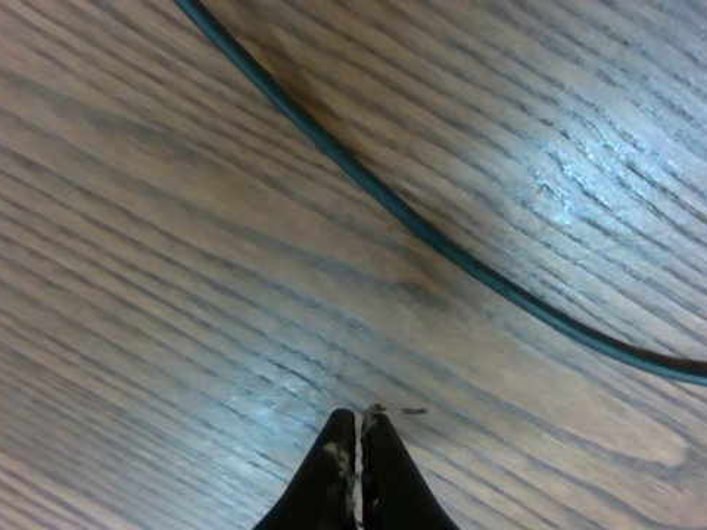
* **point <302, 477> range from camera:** 6.6 centimeters
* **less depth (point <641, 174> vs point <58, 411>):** point <641, 174>
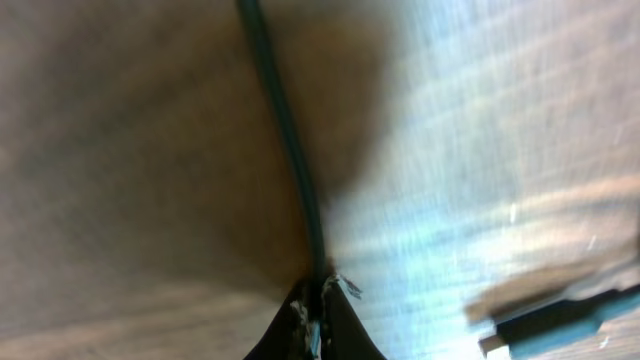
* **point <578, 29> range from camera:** 6.8 centimeters
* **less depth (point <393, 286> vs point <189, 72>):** point <189, 72>
